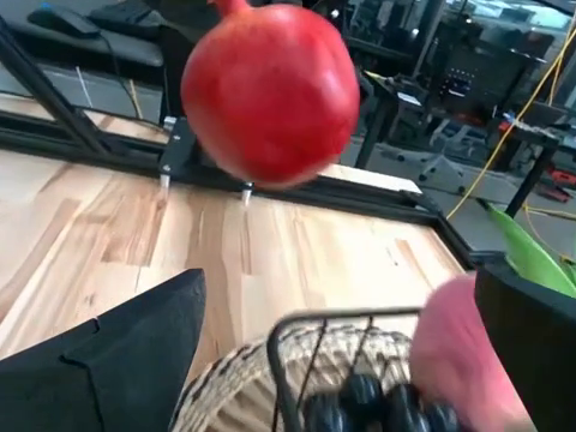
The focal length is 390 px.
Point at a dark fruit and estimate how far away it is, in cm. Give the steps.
Location: (363, 397)
Edges: (341, 398), (384, 398)
Apparent size = 384 - 341 = 43 px
Real size: about 1.8 cm
Depth = focal length * real size / apparent size = 390 * 1.8 / 43 = 16.3 cm
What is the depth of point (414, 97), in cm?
220.0
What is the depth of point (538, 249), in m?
0.205
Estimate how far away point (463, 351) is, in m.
0.163
